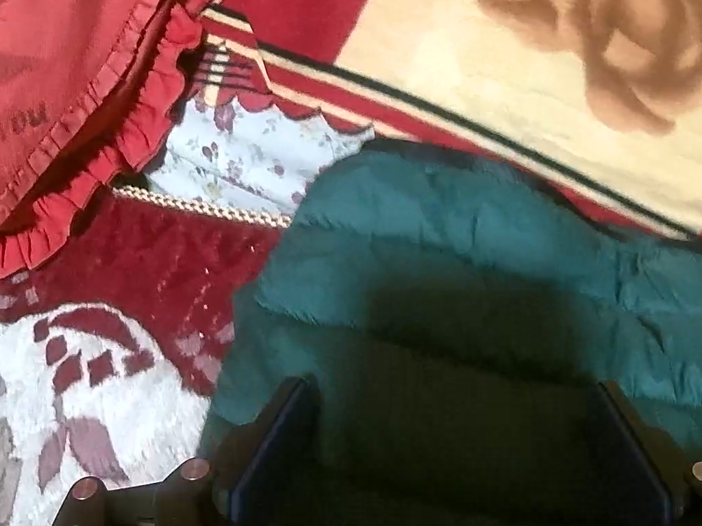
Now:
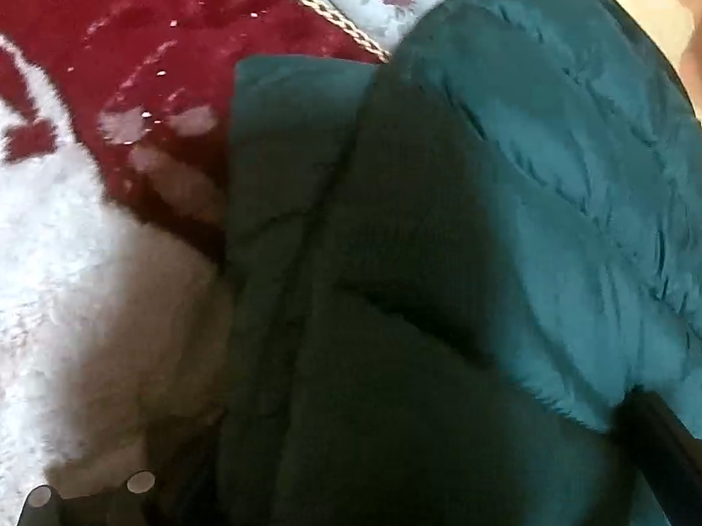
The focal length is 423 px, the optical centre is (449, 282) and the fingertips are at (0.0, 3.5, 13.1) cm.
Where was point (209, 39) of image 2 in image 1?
[230, 276]
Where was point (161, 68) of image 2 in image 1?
[205, 304]
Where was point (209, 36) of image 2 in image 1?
[229, 274]
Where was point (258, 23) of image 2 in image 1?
[256, 254]
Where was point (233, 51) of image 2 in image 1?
[244, 279]
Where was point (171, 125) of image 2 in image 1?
[216, 338]
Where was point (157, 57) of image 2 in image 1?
[201, 297]
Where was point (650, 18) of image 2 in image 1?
[535, 87]
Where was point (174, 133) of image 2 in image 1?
[218, 342]
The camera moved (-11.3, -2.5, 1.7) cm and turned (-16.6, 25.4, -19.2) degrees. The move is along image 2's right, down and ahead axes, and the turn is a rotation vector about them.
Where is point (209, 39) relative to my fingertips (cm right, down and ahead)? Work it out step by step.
Same point in image 1: (230, 276)
Lens distortion: large, but it mostly cancels out here
Without the rotation = (230, 276) rotated by (16.6, -25.4, 19.2) degrees = (-97, -48)
Parallax in x = -97 − 209 = -306 px
Pixels from centre = -97 − 449 = -546 px
Depth = (focal length × move right − pixels from centre × move ahead) / parallax = (423 × (-11.3) − (-546) × 1.7) / (-306) = (-4779.9 − (-928.2)) / (-306) = -3851.7 / (-306) = 12.6 cm
Right of the camera ≈ -9.4 cm
Down from the camera ≈ -9.6 cm
Offset = (right, down, depth) − fingertips = (-9.4, -9.6, 12.6) − (0.0, 3.5, 13.1) = (-9.4, -13.1, -0.5) cm
Is that point where the fingertips would close? no
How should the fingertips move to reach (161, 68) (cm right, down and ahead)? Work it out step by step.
Same point in image 1: (205, 304)
Lens distortion: large, but it mostly cancels out here
Without the rotation = (205, 304) rotated by (16.6, -25.4, 19.2) degrees = (-162, -25)
Parallax in x = -162 − 161 = -323 px
Pixels from centre = -162 − 449 = -611 px
Depth = (focal length × move right − pixels from centre × move ahead) / parallax = (423 × (-11.3) − (-611) × 1.7) / (-323) = (-4779.9 − (-1038.7)) / (-323) = -3741.2 / (-323) = 11.6 cm
Right of the camera ≈ -10.8 cm
Down from the camera ≈ -8.0 cm
Offset = (right, down, depth) − fingertips = (-10.8, -8.0, 11.6) − (0.0, 3.5, 13.1) = (-10.8, -11.5, -1.5) cm
Is that point where the fingertips would close? no
